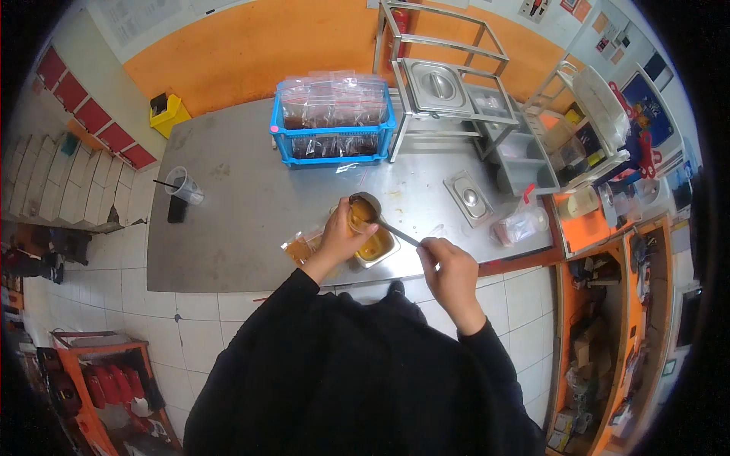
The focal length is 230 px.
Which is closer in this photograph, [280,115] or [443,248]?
[443,248]

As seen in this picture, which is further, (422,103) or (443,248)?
(422,103)

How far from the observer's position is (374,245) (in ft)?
2.046

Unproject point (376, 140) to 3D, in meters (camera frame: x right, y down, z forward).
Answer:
(0.083, -0.269, 0.691)

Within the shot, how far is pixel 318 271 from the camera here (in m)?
0.399

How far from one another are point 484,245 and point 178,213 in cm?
98.6

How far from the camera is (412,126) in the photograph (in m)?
0.825

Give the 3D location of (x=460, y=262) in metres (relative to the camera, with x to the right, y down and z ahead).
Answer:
(0.150, 0.048, 0.291)

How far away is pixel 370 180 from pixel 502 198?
18.78 inches

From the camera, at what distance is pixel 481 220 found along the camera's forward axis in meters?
0.651

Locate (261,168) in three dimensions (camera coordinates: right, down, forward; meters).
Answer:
(-0.282, -0.185, 0.691)

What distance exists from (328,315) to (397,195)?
0.414 meters

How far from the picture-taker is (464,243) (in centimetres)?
63.8

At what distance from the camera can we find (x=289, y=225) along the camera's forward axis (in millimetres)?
638

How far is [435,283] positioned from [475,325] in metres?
0.096

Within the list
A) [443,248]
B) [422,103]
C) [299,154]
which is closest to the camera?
[443,248]

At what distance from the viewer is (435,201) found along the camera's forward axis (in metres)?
0.669

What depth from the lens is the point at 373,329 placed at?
0.366m

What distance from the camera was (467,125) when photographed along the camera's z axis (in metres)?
0.722

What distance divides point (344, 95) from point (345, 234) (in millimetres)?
390

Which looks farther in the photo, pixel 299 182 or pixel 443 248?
pixel 299 182

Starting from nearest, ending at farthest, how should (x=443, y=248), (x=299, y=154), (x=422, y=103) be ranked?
(x=443, y=248), (x=422, y=103), (x=299, y=154)

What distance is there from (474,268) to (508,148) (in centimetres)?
61.9
